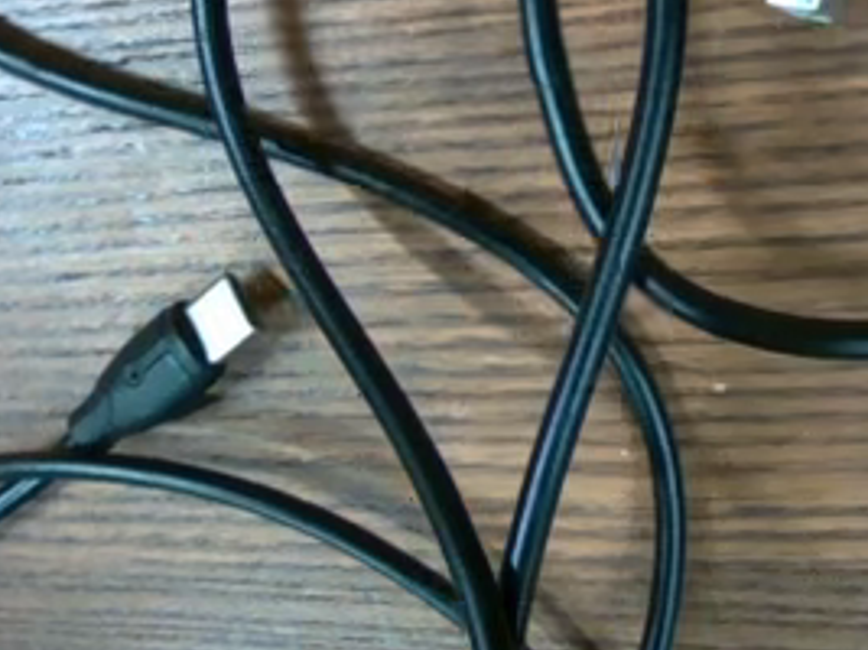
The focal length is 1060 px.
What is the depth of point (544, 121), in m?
0.107
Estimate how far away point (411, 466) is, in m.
0.101
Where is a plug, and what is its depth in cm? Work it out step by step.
Location: (167, 368)
Edges: (92, 447), (262, 277)
Size in the image = √((262 - 92)² + (447 - 277)²) = 240 px
Physical size ≈ 2.9 cm
Depth = focal length × physical size / size in the image = 1060 × 2.9 / 240 = 12.8 cm
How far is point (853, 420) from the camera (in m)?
0.111
